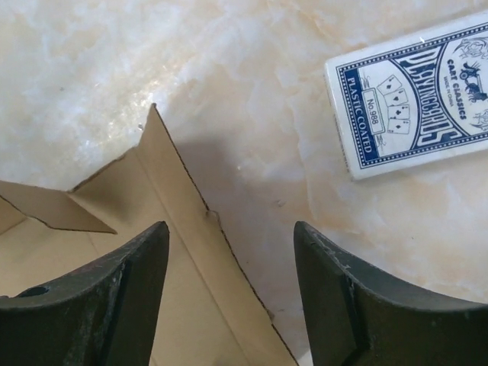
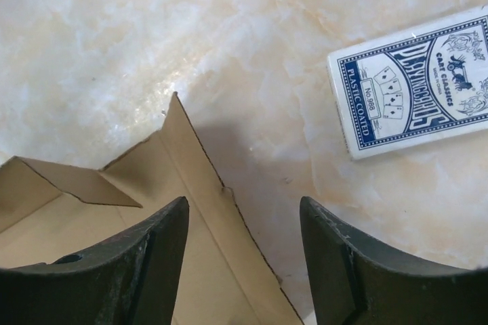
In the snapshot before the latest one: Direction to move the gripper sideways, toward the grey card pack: right.
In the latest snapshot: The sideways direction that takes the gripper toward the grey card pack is right.
